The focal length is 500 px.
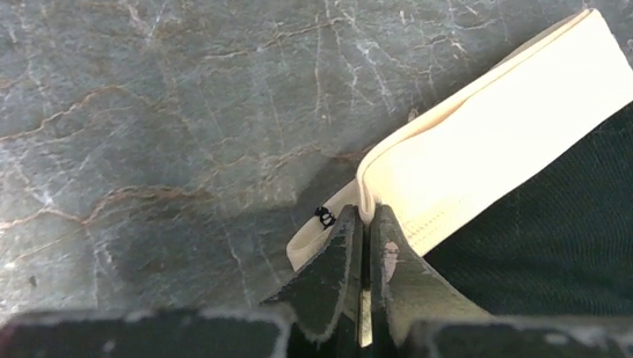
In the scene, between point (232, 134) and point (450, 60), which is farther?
point (450, 60)

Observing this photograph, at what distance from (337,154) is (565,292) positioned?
0.346 ft

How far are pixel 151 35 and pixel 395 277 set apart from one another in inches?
3.52

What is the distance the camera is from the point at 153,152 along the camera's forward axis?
0.440 ft

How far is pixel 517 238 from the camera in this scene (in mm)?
174

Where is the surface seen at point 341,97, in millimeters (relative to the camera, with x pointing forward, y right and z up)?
(152, 8, 25)

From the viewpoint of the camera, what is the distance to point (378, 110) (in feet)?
0.516

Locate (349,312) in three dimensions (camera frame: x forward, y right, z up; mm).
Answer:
(76, 5, -20)

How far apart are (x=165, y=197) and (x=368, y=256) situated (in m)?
0.057

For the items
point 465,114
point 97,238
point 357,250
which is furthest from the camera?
point 465,114

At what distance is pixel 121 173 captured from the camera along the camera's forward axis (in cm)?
13.2

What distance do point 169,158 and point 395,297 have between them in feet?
0.256

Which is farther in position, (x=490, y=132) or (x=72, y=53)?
(x=490, y=132)

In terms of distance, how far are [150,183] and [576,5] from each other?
0.173 m

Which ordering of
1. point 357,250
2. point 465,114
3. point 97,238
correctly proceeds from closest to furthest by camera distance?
point 357,250 < point 97,238 < point 465,114

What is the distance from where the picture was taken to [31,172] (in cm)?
12.5

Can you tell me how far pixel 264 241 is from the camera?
146 millimetres

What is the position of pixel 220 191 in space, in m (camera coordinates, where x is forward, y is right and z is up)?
(0.141, -0.026, -0.003)

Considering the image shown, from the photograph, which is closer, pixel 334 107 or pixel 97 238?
pixel 97 238

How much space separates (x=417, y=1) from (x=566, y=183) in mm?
89

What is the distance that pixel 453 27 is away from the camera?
0.167 metres

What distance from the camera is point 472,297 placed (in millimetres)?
167

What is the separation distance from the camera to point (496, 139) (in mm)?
155
